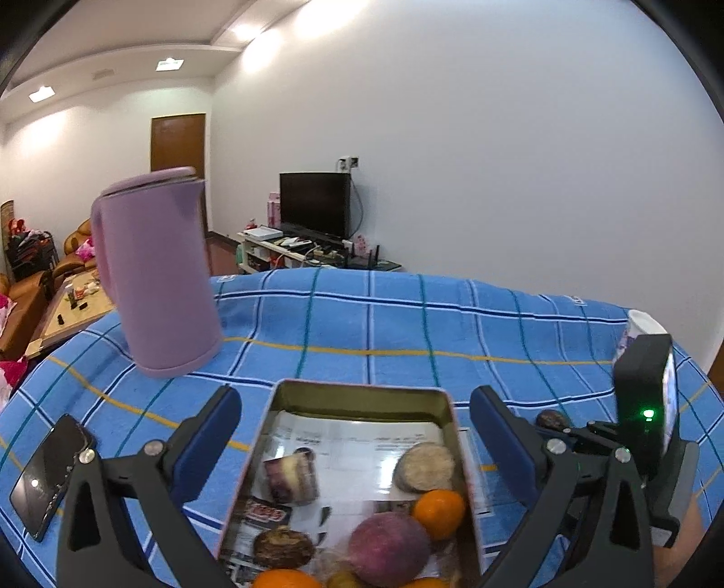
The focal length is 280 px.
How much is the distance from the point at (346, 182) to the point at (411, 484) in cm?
170.4 cm

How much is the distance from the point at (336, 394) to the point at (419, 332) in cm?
16.0 cm

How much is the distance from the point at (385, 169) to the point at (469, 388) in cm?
154.9 cm

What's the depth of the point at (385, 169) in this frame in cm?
151.5 cm

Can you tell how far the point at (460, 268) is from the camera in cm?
139.9 cm

